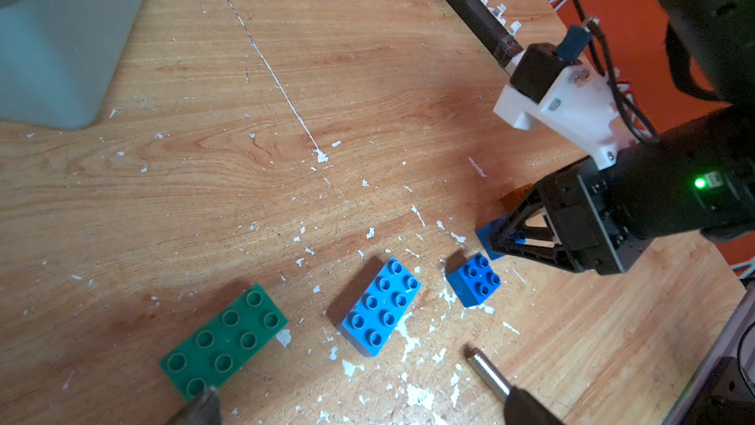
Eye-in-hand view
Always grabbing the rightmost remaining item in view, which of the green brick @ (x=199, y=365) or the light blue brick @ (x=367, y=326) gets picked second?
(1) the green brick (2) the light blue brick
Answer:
1
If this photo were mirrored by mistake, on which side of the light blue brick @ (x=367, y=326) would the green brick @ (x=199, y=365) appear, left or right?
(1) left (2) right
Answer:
2
